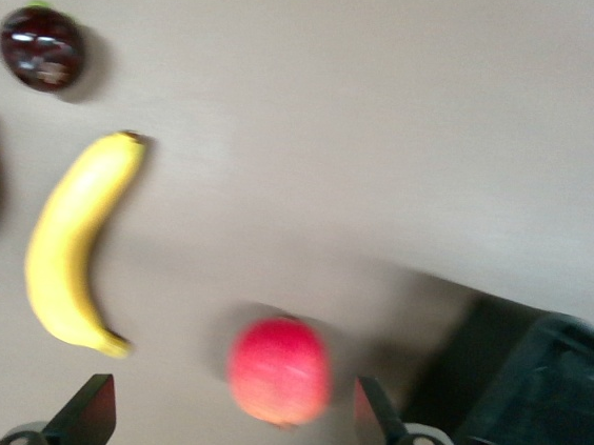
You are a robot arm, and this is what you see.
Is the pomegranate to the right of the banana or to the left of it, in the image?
right
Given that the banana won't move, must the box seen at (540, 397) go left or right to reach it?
left
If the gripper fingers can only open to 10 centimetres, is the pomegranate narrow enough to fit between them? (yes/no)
yes
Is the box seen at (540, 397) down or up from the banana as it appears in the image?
down
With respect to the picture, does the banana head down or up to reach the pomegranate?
down
